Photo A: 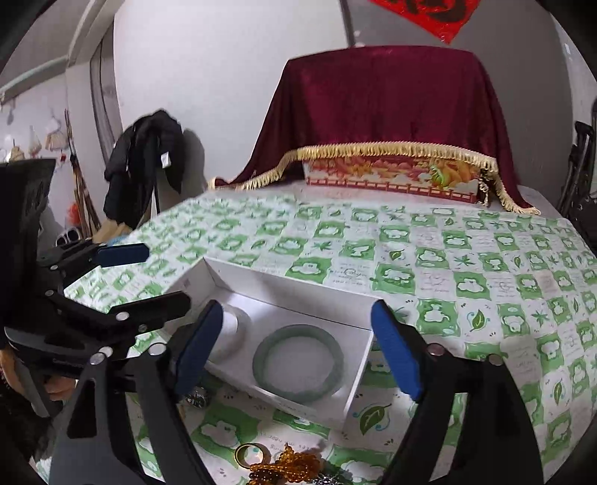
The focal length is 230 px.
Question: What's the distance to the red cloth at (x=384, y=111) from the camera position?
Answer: 360 mm

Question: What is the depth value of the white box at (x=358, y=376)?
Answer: 111 mm

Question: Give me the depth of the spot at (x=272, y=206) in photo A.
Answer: 429 mm

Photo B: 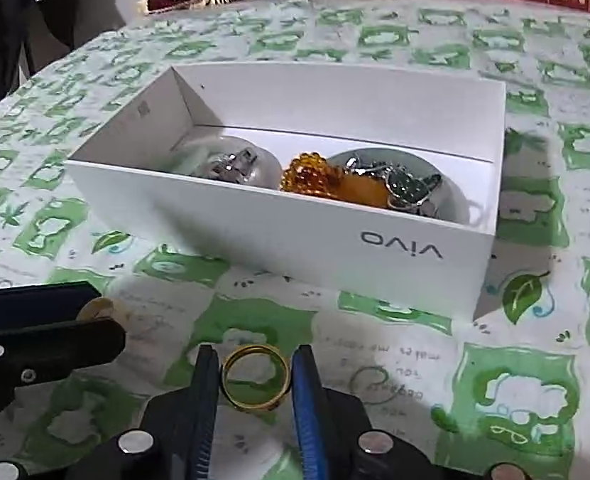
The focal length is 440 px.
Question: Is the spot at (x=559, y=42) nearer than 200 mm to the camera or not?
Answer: no

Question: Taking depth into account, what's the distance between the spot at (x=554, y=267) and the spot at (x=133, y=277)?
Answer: 178 mm

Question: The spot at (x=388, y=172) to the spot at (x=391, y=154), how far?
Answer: 28 mm

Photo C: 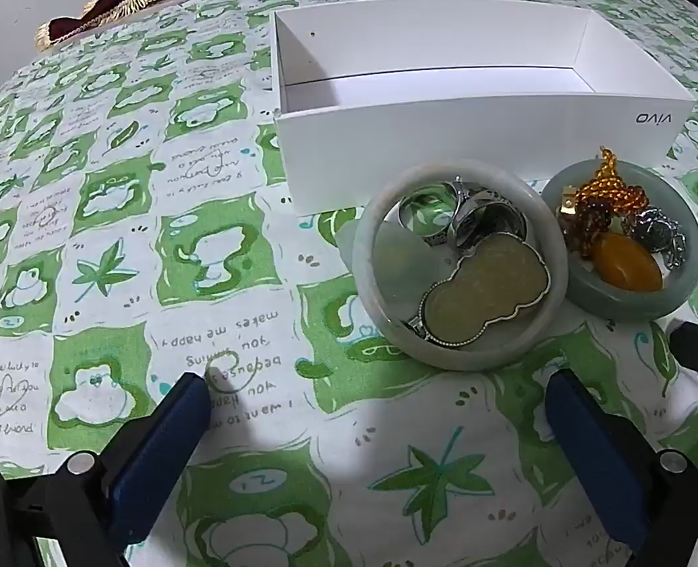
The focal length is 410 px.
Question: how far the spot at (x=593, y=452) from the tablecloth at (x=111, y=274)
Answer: 164 mm

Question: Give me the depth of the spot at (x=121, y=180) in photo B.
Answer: 173 mm

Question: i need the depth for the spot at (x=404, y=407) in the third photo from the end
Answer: 119 mm

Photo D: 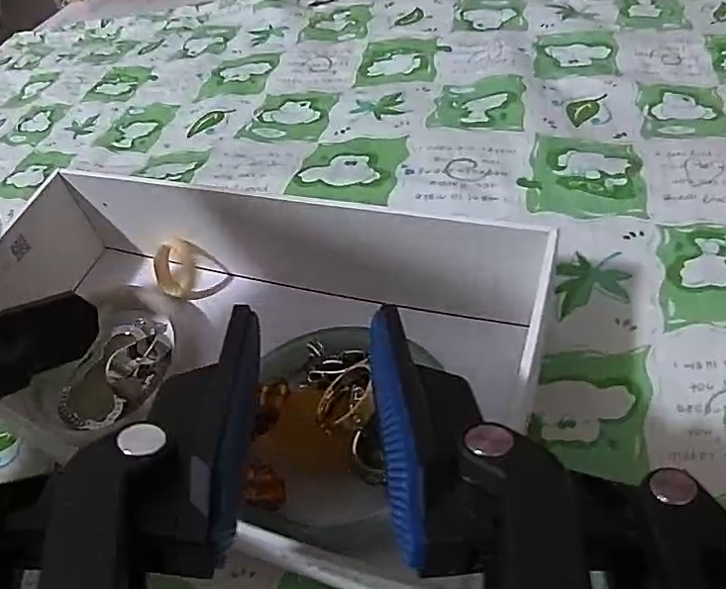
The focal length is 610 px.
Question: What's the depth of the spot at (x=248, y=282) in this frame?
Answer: 218 mm

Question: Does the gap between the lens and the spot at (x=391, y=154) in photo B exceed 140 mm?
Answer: yes

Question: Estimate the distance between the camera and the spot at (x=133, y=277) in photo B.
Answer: 184 mm

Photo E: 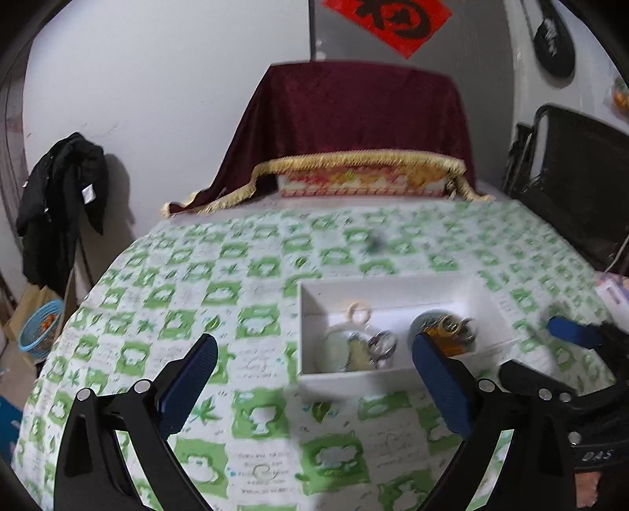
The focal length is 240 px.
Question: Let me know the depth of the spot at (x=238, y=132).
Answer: 427 mm

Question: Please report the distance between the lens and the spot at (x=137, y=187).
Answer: 700 mm

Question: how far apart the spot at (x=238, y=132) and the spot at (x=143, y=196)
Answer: 583 mm

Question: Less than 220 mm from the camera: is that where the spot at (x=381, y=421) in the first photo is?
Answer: yes

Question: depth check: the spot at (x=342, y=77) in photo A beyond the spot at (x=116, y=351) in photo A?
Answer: yes

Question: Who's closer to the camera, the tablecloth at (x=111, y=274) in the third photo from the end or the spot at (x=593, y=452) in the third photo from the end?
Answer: the spot at (x=593, y=452) in the third photo from the end

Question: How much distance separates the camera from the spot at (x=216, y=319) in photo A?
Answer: 96 mm

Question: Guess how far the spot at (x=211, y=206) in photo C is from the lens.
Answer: 153 mm

